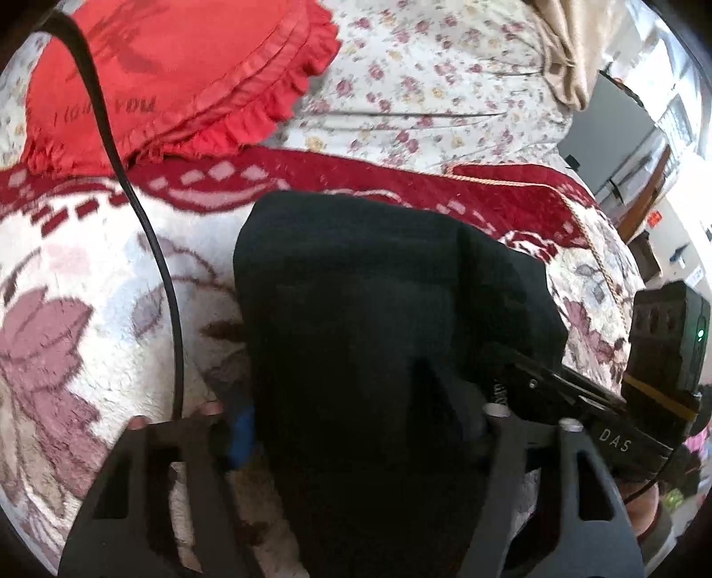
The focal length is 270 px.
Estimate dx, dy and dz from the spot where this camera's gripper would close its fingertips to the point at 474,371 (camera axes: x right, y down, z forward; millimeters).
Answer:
(67, 9, 4)

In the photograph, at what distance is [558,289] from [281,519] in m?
0.402

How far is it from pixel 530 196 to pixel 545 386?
392 millimetres

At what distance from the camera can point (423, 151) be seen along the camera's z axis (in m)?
0.414

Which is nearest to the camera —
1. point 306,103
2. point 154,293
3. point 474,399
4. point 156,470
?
point 156,470

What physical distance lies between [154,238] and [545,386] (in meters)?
0.236

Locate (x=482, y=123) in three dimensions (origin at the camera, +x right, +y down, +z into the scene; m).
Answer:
(0.250, -0.325, 0.414)

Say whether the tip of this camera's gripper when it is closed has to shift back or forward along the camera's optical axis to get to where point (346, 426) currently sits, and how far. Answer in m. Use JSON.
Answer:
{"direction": "back", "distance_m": 0.041}

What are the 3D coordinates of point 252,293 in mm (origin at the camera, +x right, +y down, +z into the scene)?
(-43, 1, 113)

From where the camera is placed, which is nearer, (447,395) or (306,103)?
(447,395)

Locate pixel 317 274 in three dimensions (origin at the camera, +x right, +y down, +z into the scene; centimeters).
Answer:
(-1.5, -0.7, 11.6)

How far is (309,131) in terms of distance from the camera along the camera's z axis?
337 millimetres

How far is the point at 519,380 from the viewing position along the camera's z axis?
0.389ft

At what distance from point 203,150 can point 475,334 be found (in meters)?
0.270

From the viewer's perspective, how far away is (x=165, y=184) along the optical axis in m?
0.170

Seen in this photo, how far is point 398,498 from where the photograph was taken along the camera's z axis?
0.075 meters

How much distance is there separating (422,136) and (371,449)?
45.6 cm

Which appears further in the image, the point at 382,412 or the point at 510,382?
the point at 510,382

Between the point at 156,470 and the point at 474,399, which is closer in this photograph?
the point at 156,470

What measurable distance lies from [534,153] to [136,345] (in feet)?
2.528

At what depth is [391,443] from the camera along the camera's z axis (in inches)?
3.41

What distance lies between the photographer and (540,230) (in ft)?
1.167

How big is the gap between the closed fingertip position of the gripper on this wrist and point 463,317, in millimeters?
63

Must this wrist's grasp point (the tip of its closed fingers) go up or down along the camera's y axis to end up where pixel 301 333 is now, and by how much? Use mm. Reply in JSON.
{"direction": "up", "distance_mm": 19}

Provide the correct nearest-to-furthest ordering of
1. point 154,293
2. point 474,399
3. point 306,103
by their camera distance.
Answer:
point 474,399 < point 154,293 < point 306,103

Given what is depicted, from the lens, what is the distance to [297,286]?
0.371 feet

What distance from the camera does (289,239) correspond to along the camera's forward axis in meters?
0.120
